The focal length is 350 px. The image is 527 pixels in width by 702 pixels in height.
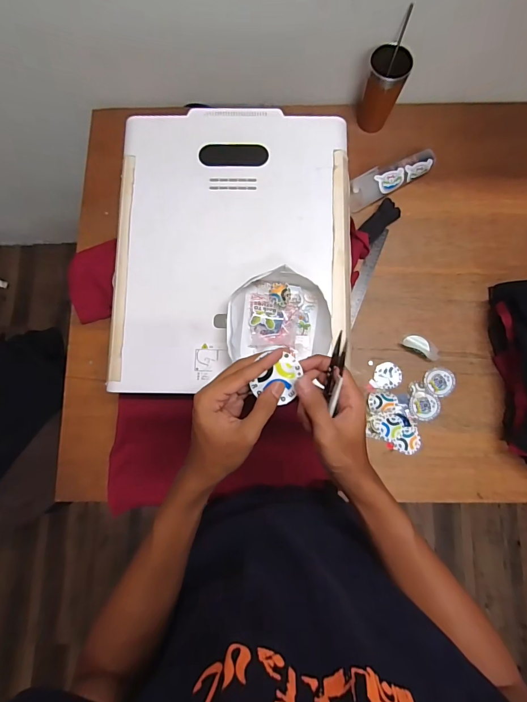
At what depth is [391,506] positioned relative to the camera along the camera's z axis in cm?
37.1

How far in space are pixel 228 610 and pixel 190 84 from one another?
1087 millimetres

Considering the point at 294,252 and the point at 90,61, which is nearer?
the point at 294,252

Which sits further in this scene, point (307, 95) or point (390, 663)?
point (307, 95)

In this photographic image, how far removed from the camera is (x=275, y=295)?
1.906ft

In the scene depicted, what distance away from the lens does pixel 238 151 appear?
63.4 centimetres

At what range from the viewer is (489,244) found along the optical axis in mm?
781

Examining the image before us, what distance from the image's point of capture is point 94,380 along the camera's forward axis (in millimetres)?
745

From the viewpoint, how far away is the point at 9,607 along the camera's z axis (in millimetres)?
1376

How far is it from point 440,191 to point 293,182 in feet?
1.30

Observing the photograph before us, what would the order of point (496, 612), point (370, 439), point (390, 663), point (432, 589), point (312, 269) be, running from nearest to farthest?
point (390, 663) → point (432, 589) → point (312, 269) → point (370, 439) → point (496, 612)

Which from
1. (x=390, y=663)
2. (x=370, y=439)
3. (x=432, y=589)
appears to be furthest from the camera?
(x=370, y=439)

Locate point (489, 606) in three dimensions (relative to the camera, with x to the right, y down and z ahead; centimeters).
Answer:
(88.3, 99.8, 138.2)

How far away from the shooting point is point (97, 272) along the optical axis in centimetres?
77.4

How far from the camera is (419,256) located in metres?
0.78

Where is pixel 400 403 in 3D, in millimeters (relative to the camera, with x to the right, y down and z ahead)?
(284, 110, 733)

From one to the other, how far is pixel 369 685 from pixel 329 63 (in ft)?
3.54

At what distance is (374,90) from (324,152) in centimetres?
24.4

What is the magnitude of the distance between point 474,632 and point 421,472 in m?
0.38

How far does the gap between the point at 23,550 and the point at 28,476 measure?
74.1 centimetres

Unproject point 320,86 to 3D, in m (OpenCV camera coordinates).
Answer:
(0.138, -0.643, 0.860)

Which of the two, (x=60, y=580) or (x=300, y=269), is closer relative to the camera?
(x=300, y=269)

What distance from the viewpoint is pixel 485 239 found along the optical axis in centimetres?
78.2
